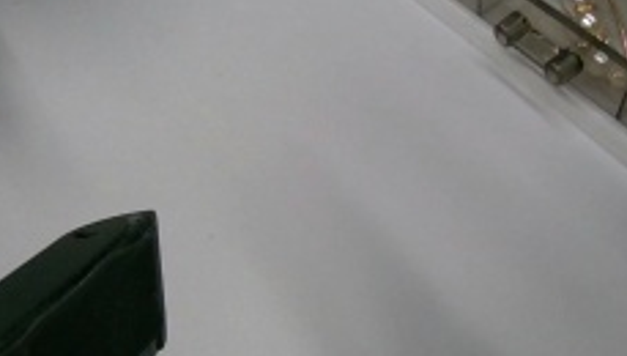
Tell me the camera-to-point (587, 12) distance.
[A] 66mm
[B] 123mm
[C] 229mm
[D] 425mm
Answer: C
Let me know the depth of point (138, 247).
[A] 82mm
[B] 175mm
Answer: A
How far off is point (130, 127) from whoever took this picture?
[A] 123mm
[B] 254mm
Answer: B
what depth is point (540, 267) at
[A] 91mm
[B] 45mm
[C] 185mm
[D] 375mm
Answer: C
